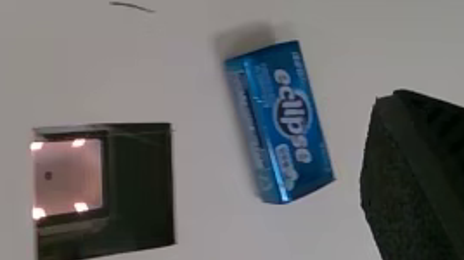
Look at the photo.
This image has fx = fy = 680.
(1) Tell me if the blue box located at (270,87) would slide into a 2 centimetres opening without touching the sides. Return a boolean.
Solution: false
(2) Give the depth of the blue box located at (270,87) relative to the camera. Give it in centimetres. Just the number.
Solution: 34.4
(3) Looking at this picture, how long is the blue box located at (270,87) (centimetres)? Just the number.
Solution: 7.9
